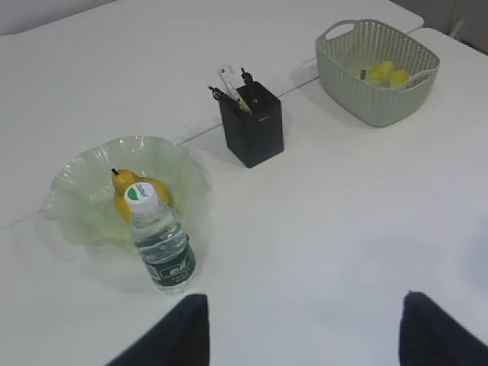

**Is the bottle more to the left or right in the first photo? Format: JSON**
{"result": "left"}

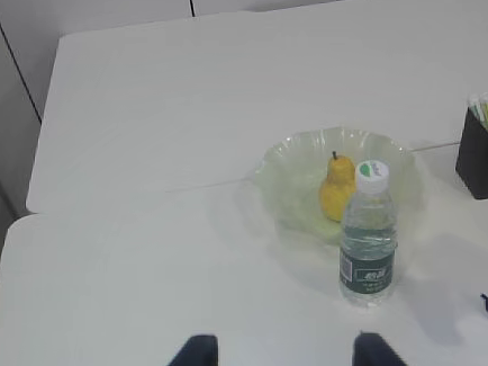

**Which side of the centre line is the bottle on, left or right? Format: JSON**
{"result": "right"}

